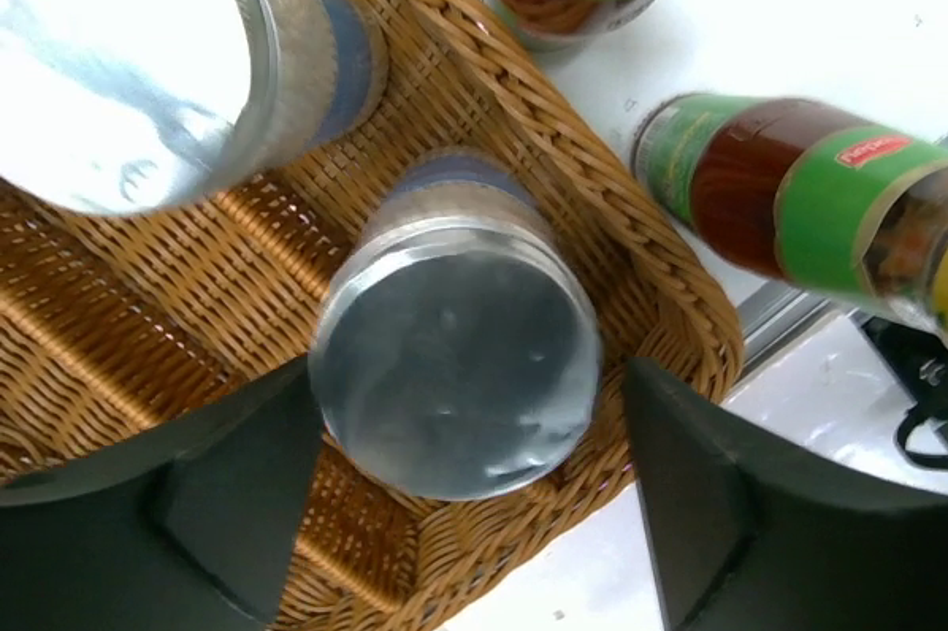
the wicker tray seen at (634, 252) lateral offset from the jaws - 5.5cm to the right
jaw tips to the wicker tray seen at (634, 252) forward along the gripper's pointing direction - 7.4cm
fingertip-to-silver-lidded jar seen at (455, 373) distance - 3.0cm
